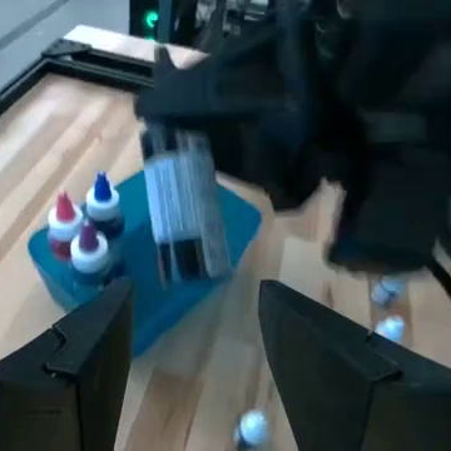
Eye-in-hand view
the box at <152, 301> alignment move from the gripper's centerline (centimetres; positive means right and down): (-2, 13)
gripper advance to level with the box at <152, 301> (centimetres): 23
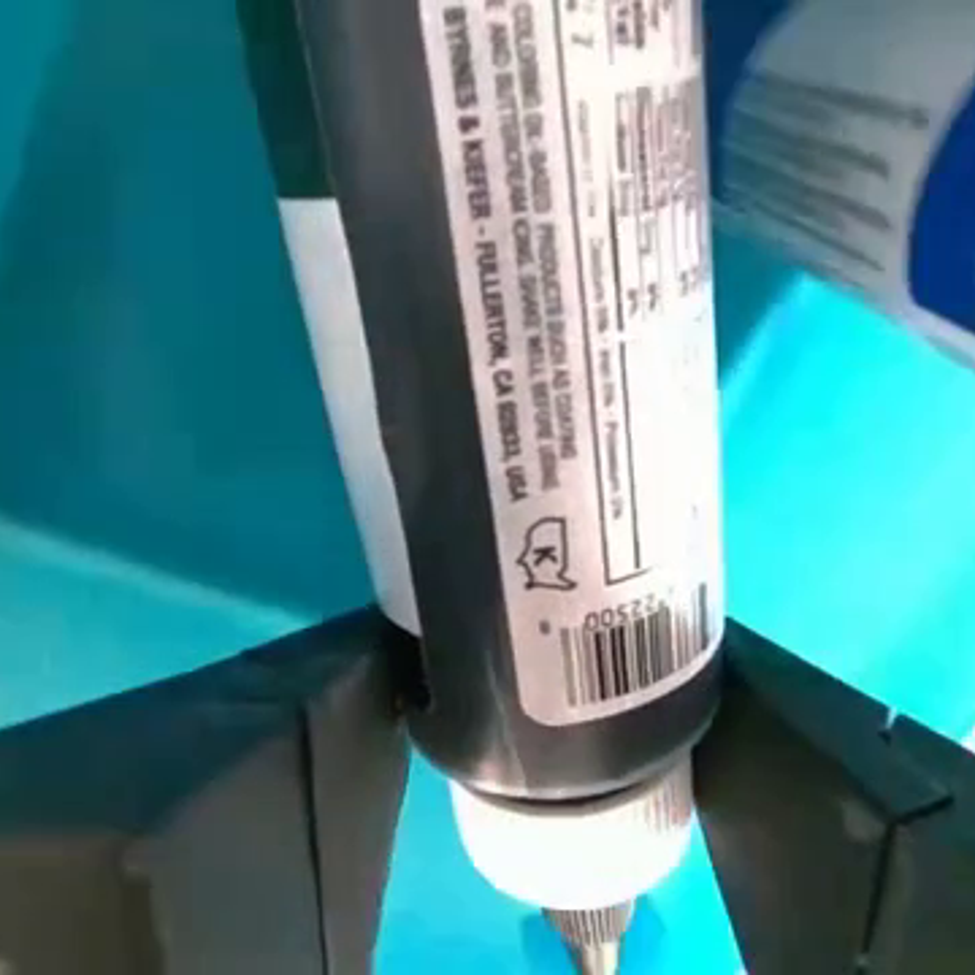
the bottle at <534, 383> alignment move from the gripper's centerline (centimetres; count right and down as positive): (-1, -4)
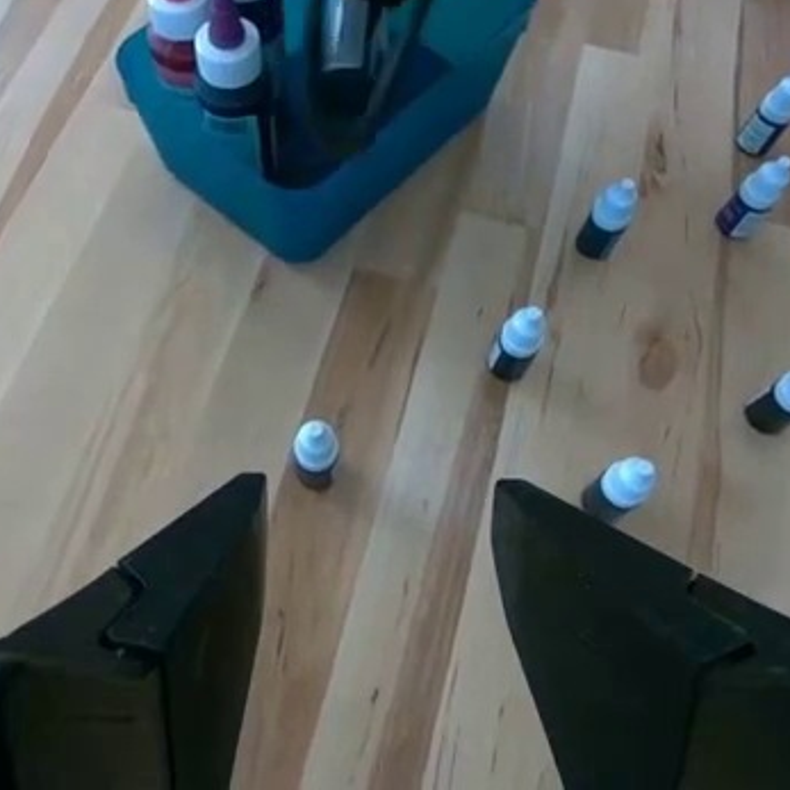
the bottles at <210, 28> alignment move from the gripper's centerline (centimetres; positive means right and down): (-6, -9)
